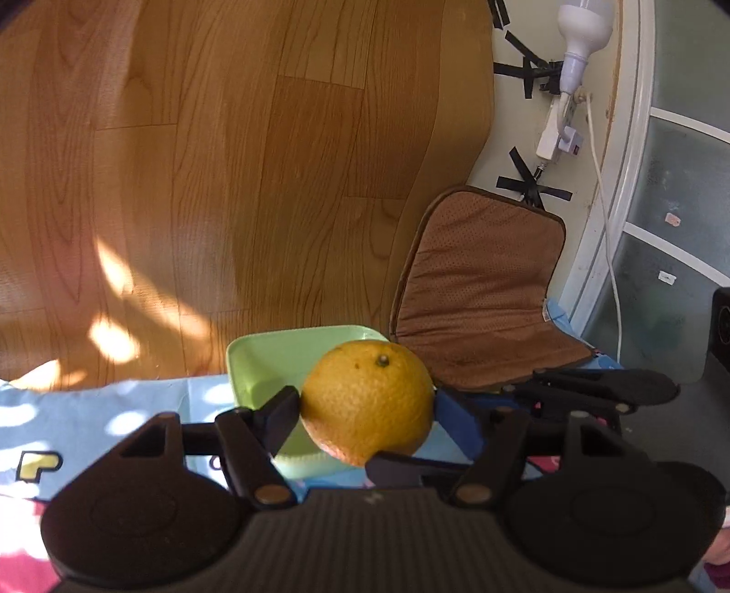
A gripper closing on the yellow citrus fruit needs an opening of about 55 mm.
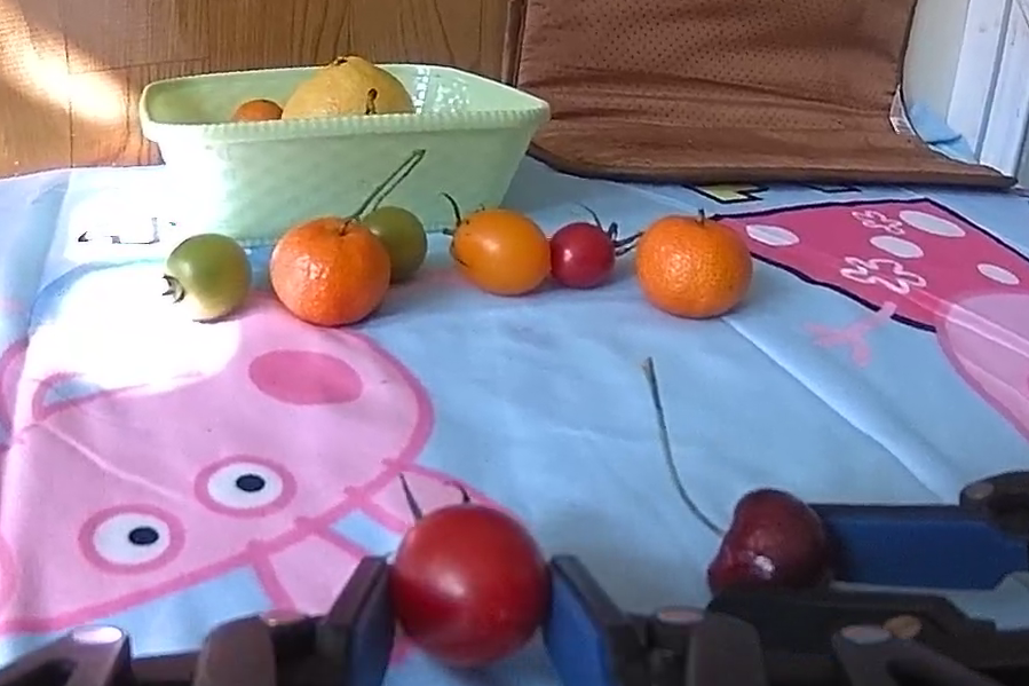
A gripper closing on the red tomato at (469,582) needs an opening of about 28 mm.
